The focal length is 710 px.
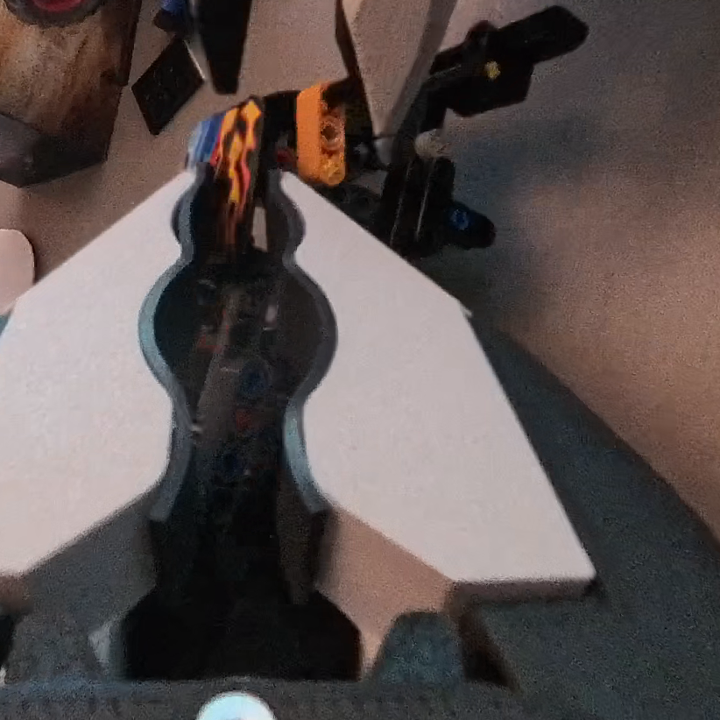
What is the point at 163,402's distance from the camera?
0.262ft

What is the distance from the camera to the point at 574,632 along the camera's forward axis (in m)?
0.068

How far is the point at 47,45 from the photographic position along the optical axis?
254 mm

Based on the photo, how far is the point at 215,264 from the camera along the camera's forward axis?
5.23 inches

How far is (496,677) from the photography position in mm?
66

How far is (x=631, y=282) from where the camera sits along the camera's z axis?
171 millimetres
